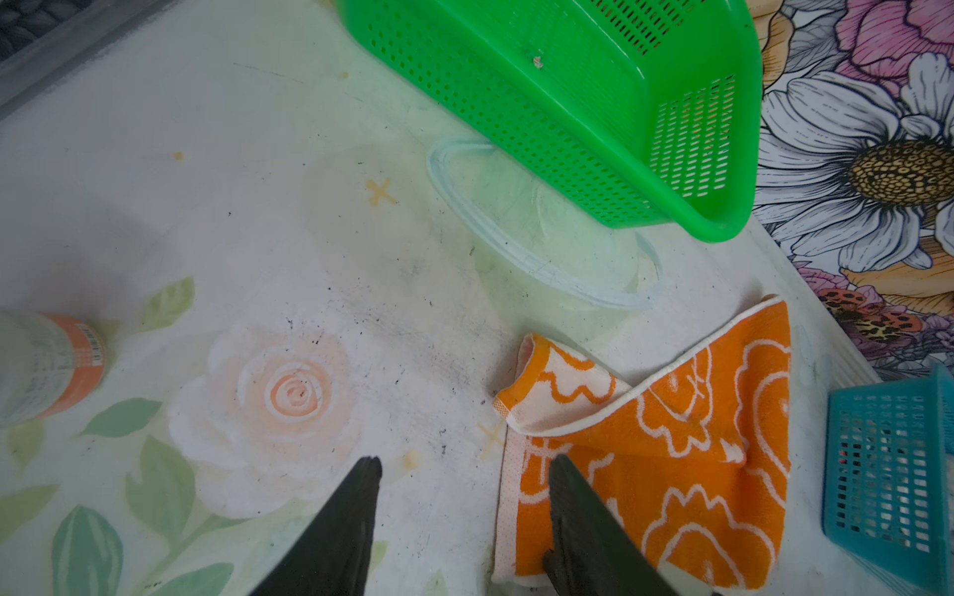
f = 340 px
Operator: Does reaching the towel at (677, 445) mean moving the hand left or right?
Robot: right
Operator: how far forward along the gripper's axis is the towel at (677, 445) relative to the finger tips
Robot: 16.0 cm
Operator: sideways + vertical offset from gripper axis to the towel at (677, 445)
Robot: right 20.8 cm; down 18.5 cm
